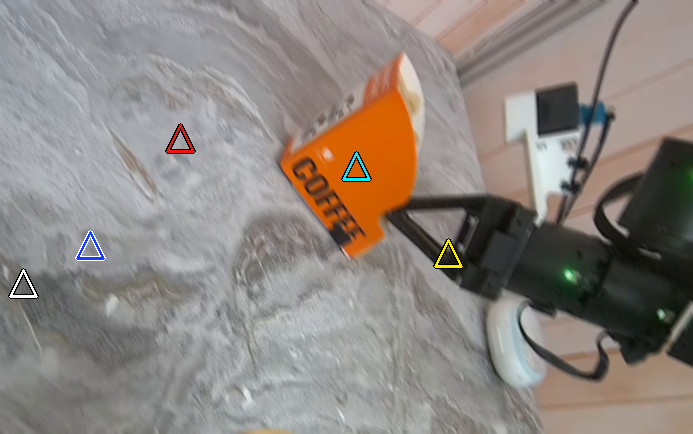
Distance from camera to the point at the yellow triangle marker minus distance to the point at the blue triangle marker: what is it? 147 mm
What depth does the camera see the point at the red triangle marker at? 352 mm
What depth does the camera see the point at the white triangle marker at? 227 mm
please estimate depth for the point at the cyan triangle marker 413 mm
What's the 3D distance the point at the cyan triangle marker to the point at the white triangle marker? 268 mm
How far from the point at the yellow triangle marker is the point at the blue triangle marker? 278 mm
